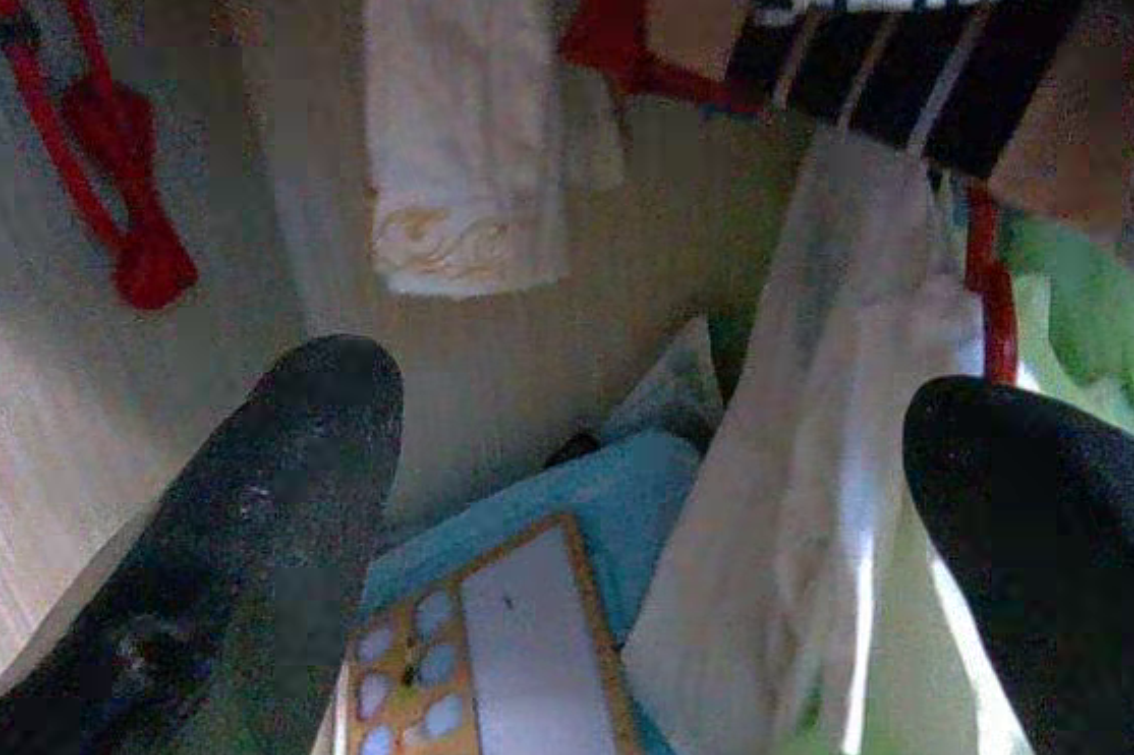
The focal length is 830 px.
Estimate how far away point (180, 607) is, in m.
0.056
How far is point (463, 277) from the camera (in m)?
0.367
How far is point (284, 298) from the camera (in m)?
0.542
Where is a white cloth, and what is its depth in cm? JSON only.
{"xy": [461, 96], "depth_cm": 33.4}
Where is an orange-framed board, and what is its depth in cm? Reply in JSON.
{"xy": [501, 686], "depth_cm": 54.7}
